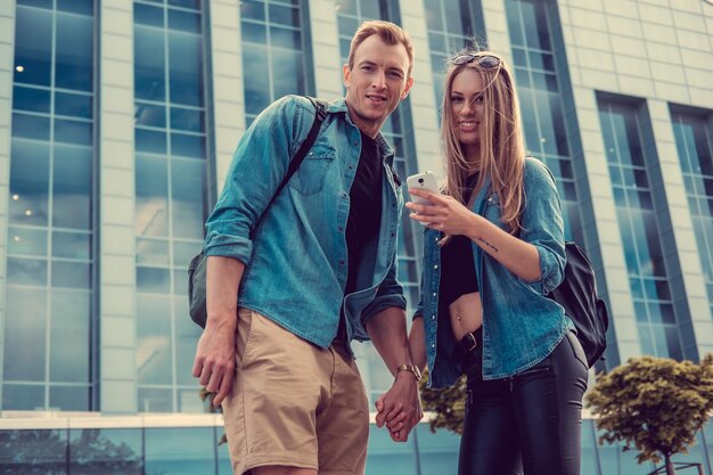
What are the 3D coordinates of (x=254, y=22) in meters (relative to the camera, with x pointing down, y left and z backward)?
(-7.62, 3.61, -31.89)

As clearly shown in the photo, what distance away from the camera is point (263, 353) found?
306 centimetres

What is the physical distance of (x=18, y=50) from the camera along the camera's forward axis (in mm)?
28016

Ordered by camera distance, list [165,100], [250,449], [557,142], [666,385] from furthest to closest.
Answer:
[557,142] > [165,100] > [666,385] > [250,449]

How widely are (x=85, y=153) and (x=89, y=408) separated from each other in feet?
25.9

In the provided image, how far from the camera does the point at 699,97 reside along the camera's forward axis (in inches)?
1538

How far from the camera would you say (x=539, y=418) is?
3.44 meters

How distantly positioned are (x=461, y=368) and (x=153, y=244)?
79.7 feet

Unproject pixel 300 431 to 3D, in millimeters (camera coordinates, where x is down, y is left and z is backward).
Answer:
(650, 189, -3027)

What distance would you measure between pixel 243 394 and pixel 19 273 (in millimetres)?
24320

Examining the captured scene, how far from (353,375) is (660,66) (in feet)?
126

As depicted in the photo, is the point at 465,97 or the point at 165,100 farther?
the point at 165,100

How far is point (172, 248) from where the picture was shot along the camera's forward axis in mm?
27484

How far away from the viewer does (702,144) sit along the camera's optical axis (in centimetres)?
3875

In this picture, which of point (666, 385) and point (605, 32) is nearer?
point (666, 385)

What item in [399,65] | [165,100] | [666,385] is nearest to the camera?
[399,65]

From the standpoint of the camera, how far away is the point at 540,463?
11.2 feet

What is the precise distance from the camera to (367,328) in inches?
155

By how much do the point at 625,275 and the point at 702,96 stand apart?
35.1ft

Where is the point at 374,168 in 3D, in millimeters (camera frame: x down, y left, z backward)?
(-289, -74, -3754)

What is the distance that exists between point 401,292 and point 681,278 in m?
32.7

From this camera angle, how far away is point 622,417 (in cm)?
2105

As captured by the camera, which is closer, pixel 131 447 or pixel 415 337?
pixel 415 337
